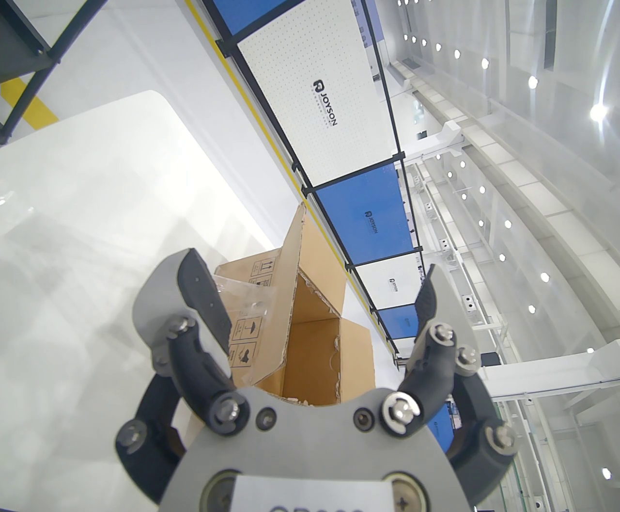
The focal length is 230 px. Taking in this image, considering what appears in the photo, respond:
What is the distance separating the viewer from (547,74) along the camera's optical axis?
342.4cm

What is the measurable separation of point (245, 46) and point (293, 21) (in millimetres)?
450

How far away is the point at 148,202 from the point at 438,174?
25.383ft

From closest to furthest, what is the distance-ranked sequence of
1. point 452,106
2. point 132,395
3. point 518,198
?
point 132,395, point 518,198, point 452,106

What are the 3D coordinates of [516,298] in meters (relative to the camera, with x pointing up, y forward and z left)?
(-0.984, 5.306, -4.839)

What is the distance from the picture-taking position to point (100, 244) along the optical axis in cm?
30.4

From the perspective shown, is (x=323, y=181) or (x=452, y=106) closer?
(x=323, y=181)

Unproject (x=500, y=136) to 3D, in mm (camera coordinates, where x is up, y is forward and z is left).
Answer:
(2784, 5081, -4316)

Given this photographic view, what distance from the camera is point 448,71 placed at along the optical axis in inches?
238.08

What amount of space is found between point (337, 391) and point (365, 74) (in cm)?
241.2

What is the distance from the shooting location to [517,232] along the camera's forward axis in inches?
192.58

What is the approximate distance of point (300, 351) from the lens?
605 millimetres

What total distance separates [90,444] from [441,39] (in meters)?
8.912

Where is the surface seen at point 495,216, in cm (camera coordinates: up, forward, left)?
(98.6, 544.2, -438.4)

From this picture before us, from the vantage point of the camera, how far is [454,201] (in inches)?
252.93

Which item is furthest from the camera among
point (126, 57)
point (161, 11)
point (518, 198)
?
point (518, 198)

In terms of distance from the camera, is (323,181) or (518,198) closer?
(323,181)

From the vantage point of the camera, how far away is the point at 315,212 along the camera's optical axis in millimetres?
3051

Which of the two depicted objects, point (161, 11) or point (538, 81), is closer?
point (161, 11)

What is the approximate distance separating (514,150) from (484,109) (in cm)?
128.0

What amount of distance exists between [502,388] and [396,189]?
4096 mm

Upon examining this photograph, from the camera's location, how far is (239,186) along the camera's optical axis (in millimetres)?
1734

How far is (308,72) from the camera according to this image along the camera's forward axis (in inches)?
77.00
